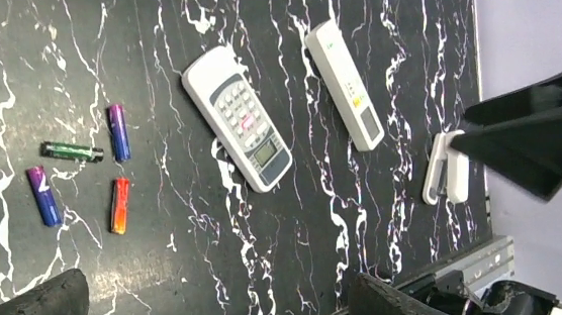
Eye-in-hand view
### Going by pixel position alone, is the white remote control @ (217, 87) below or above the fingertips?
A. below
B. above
B

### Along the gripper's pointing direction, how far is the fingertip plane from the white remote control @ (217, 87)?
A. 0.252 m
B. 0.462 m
A

